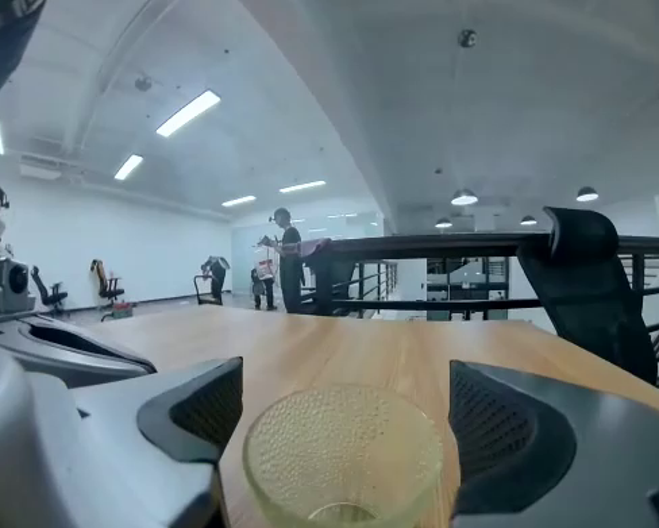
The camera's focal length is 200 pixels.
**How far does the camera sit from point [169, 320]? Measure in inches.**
21.9

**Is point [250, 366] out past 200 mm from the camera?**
yep

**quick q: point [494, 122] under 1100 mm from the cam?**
nope

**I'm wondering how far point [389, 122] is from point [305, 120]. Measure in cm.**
137.7

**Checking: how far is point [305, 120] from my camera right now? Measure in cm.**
301.4

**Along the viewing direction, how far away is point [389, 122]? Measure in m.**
2.753

